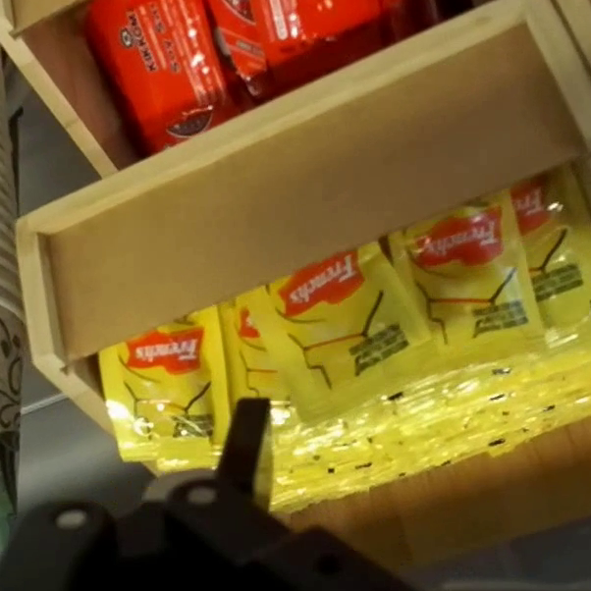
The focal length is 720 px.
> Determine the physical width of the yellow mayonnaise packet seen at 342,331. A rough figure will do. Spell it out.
four centimetres
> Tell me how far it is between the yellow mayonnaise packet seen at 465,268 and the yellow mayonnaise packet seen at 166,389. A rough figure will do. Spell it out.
ten centimetres
